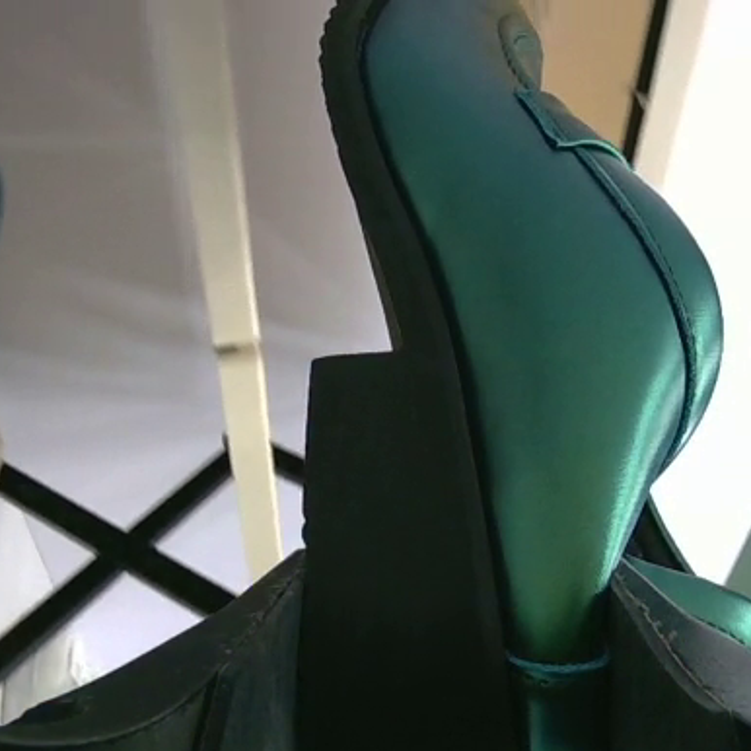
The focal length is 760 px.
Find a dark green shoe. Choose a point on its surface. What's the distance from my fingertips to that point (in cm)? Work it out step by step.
Where the fingertips would meet: pixel (454, 566), depth ≈ 14.9 cm
Dark green shoe: pixel (485, 456), depth ≈ 12.9 cm
Ahead = object depth - fingertip depth = 12.9 - 14.9 = -2.0 cm
Right of the fingertips ≈ 0.5 cm
Down from the fingertips ≈ -2.1 cm
Straight-line distance = √(ahead² + right² + down²) = √((-2.0)² + 0.5² + (-2.1)²) = 2.9 cm
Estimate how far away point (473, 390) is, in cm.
13.2
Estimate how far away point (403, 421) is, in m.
0.133
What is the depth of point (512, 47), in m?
0.154
